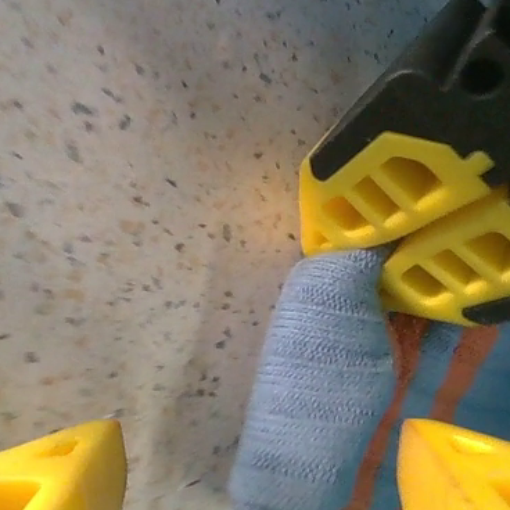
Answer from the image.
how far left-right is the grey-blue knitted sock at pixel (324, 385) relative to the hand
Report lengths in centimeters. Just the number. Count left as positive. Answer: -1.4
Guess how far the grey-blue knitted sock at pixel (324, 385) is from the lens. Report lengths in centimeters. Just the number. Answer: 12.0
